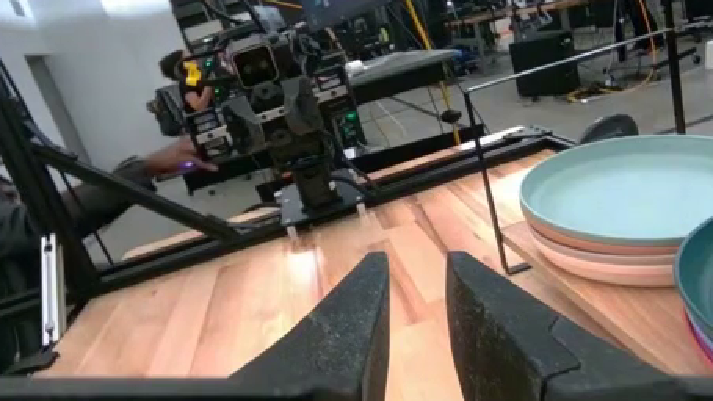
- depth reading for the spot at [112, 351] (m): 0.58
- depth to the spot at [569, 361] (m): 0.06
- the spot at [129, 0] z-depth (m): 4.53
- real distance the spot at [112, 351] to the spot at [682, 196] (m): 0.59
